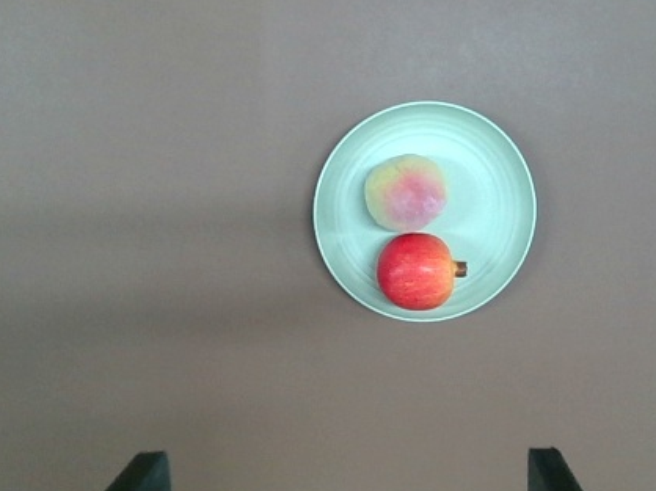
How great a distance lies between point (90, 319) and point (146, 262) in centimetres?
8.9

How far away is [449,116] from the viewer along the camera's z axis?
23.32 inches

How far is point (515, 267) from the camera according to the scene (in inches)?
23.89

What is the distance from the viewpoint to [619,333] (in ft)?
2.090

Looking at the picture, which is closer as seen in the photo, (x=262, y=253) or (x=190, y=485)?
(x=262, y=253)

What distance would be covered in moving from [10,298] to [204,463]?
0.274 metres

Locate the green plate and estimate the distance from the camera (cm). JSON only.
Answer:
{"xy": [499, 196], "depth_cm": 60.8}

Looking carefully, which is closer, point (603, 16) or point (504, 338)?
point (603, 16)

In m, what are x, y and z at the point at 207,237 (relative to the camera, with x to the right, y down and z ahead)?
(-0.123, -0.008, 0.647)

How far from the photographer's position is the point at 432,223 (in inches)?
24.46

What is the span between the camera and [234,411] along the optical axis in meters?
0.685

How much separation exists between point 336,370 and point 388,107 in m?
0.287

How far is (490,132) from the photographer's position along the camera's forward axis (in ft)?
1.934

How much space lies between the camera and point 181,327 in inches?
26.34

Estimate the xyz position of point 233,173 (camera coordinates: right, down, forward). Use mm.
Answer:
(-95, -74, 631)

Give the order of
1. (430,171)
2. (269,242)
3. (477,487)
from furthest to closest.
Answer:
(477,487), (269,242), (430,171)

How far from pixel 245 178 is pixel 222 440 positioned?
11.60 inches

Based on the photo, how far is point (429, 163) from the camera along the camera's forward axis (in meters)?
0.564
